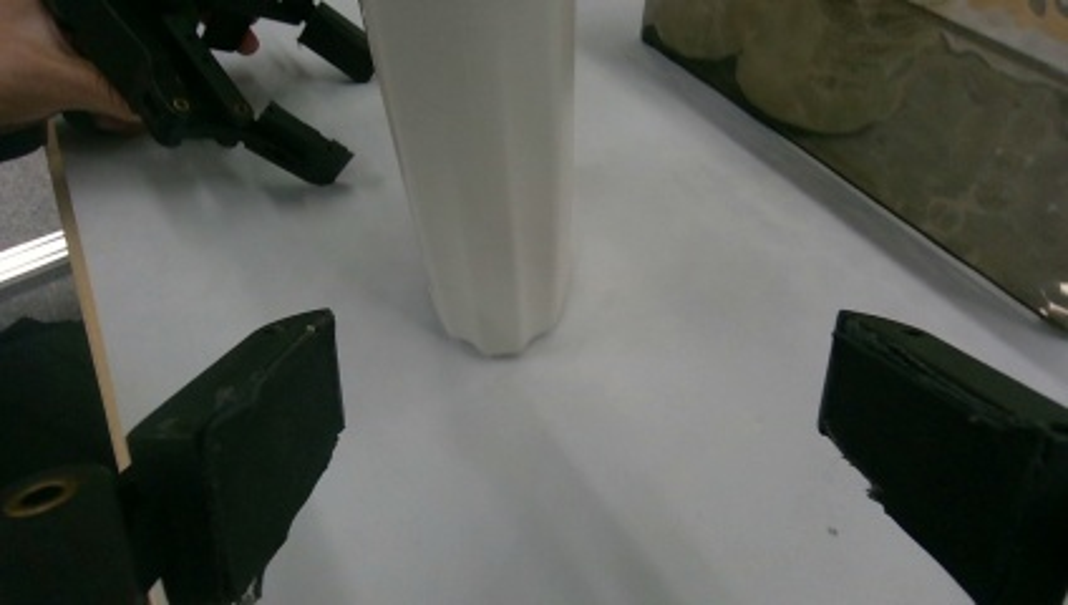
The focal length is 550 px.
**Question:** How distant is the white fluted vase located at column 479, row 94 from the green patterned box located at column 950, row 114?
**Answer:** 177mm.

